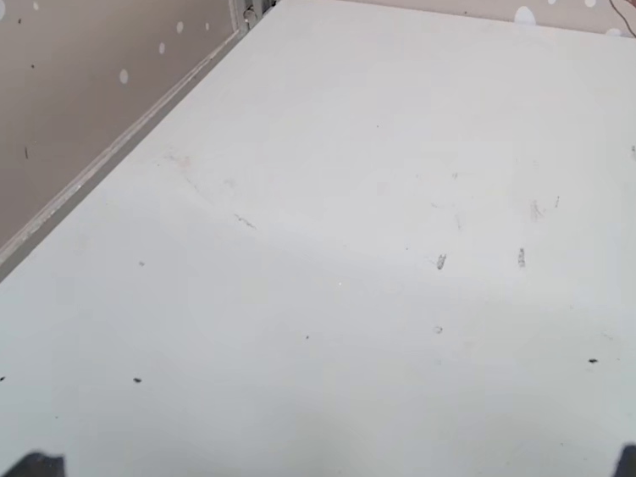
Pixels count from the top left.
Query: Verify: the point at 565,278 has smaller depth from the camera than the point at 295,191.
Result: yep
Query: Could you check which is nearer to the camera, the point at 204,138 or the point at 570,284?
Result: point at 570,284
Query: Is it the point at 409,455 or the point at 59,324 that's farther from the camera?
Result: point at 59,324
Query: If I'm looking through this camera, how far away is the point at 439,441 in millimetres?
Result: 225
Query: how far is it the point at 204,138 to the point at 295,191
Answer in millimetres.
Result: 81
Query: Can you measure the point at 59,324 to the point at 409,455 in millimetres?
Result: 164
